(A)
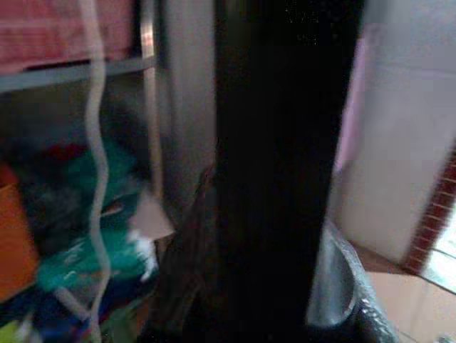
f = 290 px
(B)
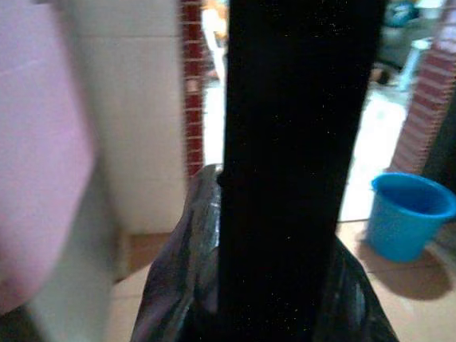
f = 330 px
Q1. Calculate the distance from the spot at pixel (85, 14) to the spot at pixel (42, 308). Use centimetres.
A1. 70.7 centimeters

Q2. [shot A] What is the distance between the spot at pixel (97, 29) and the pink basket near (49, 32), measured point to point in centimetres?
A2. 7.4 centimeters

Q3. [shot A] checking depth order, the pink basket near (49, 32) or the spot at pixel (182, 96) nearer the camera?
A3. the pink basket near (49, 32)

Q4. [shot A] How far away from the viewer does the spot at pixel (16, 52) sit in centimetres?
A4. 40.8 centimeters

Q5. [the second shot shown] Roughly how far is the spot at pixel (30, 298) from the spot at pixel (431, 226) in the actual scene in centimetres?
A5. 106.4 centimeters

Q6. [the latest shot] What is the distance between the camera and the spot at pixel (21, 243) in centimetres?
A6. 46.0 centimeters

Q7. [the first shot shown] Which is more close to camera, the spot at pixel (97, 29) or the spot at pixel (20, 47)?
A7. the spot at pixel (20, 47)

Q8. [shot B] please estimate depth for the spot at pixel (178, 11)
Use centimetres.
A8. 85.0 centimeters

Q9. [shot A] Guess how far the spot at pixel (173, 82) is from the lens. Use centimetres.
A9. 62.1 centimeters

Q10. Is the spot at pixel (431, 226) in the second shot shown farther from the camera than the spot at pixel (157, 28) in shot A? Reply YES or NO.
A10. YES

